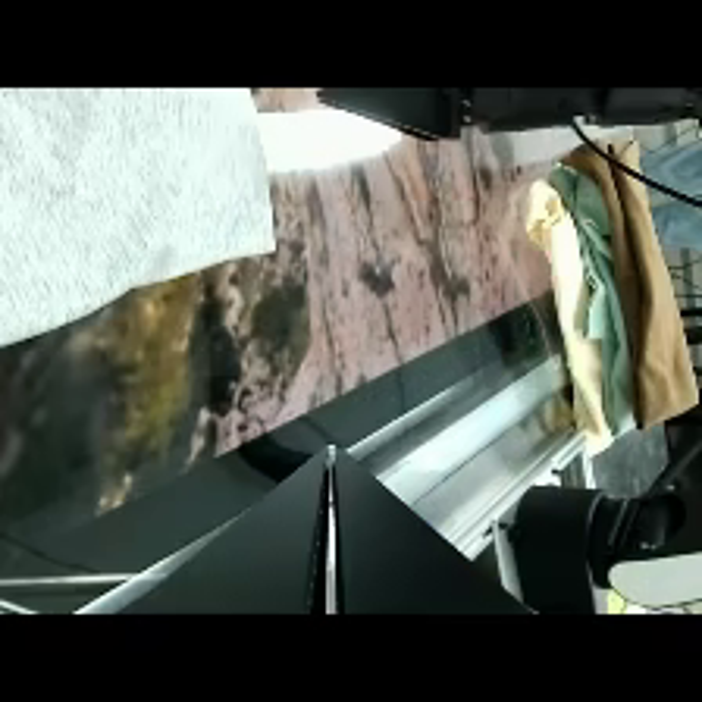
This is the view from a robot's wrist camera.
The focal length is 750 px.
Say which is nearer to the lens: the spot at (249, 465) or the spot at (650, 390). Tell me briefly.
That would be the spot at (249, 465).

Estimate depth: the spot at (581, 340). No need to be exact. Tell me briefly.
The depth is 83 centimetres.

From where this photo was taken, how far away is the spot at (434, 449)? No need to be exact. Tell me briefly.
It's about 64 centimetres away.

What's the z-distance of the spot at (408, 534) from the camera? No need to be exact. Tell me briefly.
13 centimetres, roughly.

